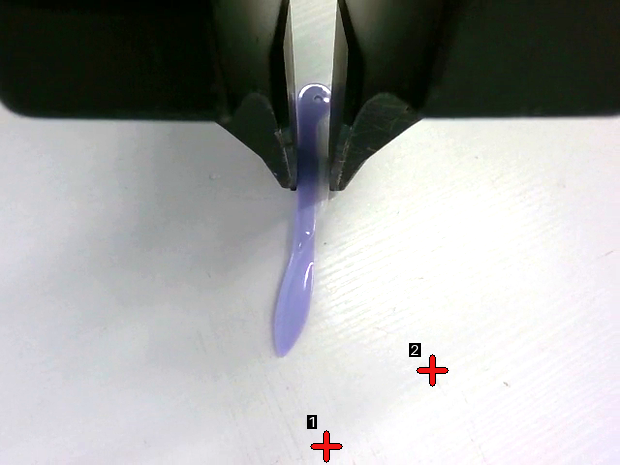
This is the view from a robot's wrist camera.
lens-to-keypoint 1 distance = 14 centimeters
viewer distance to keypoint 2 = 14 centimeters
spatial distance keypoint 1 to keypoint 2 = 5 centimeters
